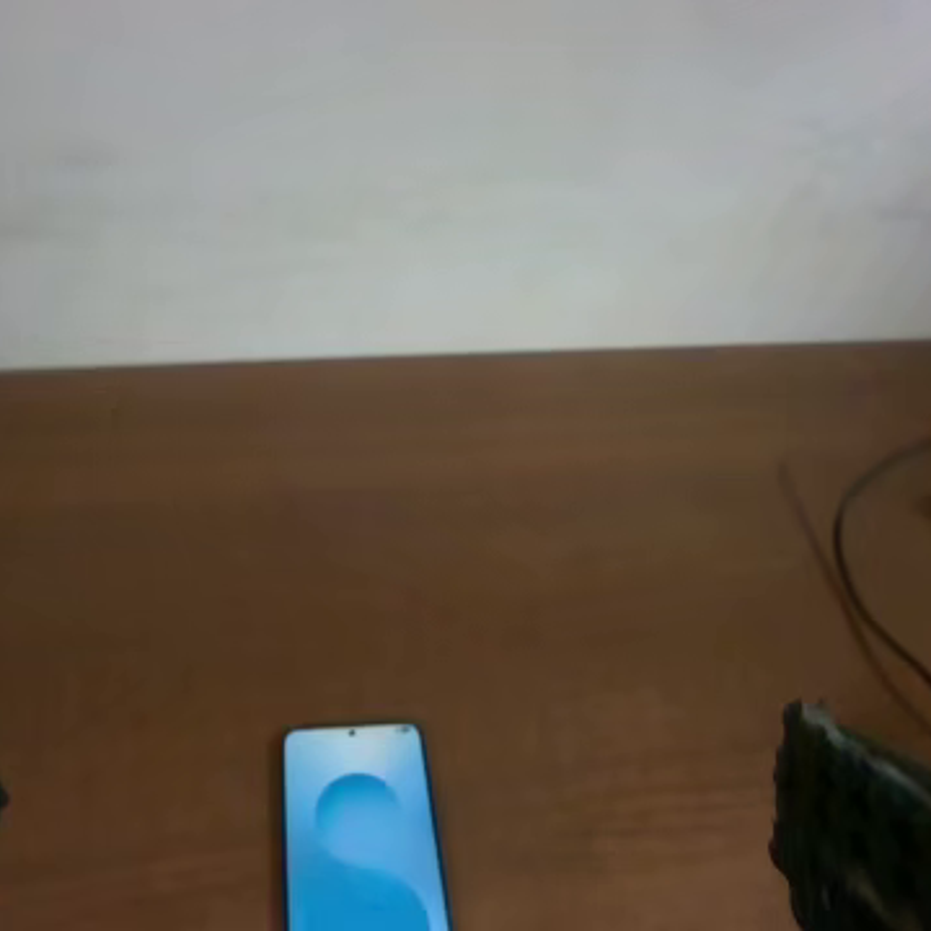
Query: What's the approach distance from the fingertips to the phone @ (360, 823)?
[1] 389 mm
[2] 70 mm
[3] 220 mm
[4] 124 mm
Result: [3] 220 mm
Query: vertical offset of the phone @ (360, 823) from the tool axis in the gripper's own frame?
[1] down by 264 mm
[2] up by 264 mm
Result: [1] down by 264 mm
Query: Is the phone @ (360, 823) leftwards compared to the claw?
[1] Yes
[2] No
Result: [1] Yes
